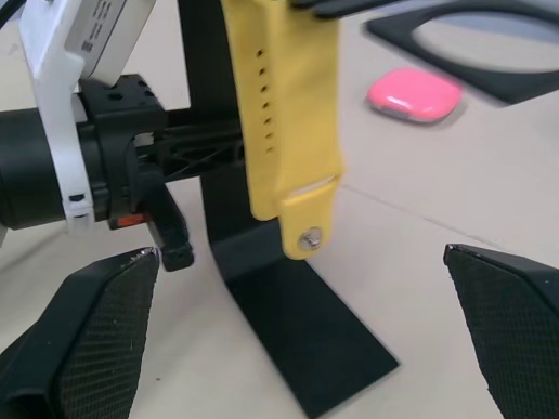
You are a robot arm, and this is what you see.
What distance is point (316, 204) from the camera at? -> 16.2 centimeters
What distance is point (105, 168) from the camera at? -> 15.9 centimeters
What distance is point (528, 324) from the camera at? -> 7.4 centimeters
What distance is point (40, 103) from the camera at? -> 14.0 centimeters
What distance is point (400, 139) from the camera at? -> 37.4 centimeters
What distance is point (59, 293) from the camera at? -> 6.9 centimeters
